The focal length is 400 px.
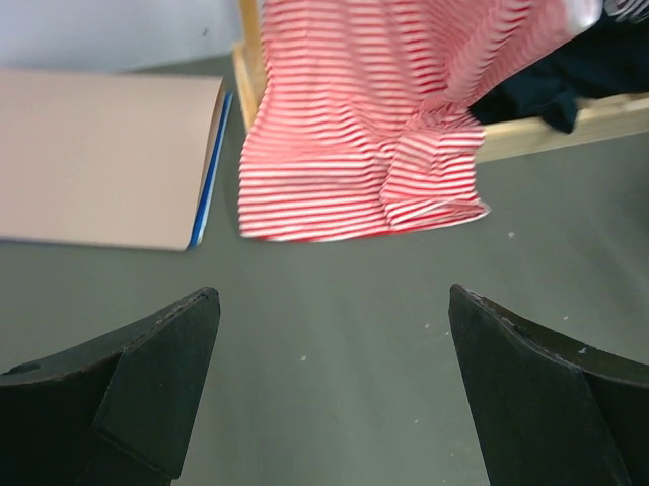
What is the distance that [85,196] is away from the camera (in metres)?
0.45

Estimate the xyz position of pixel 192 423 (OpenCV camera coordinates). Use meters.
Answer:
(-0.042, 0.055, 0.121)

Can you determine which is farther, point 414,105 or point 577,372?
point 414,105

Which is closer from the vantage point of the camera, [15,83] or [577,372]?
[577,372]

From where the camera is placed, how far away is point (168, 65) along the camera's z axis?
0.59 meters

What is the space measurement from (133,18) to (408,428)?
0.60 m

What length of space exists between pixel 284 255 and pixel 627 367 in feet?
1.25

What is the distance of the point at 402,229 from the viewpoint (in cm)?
45.0

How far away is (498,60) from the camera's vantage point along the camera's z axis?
0.35m

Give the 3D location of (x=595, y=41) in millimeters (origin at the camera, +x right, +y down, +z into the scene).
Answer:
(307, -234, 451)

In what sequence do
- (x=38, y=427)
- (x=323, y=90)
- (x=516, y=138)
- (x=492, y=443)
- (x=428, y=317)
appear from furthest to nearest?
(x=516, y=138) > (x=323, y=90) > (x=428, y=317) > (x=492, y=443) > (x=38, y=427)

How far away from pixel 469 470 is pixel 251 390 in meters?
0.21

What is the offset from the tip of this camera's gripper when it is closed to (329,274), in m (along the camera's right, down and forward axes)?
(-0.002, 0.015, 0.281)

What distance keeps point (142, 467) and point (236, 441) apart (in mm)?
292

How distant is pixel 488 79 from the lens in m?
0.38

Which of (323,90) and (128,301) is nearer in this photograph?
(128,301)

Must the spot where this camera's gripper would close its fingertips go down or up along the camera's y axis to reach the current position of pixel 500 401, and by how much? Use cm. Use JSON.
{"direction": "down", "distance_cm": 2.2}

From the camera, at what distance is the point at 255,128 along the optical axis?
44.2 centimetres

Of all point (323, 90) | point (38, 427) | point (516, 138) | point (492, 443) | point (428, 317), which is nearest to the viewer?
point (38, 427)

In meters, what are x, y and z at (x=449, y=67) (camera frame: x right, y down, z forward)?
(0.116, -0.171, 0.380)

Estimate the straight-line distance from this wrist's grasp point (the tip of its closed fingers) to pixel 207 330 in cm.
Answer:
4.6

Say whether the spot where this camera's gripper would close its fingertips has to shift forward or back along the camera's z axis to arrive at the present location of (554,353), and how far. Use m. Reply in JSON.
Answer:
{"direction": "back", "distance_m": 0.067}

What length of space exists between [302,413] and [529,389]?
1.027 ft

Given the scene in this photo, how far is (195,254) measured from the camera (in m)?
0.44

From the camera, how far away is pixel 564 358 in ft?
0.26

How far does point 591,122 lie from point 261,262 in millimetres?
446

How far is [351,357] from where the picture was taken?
0.39m
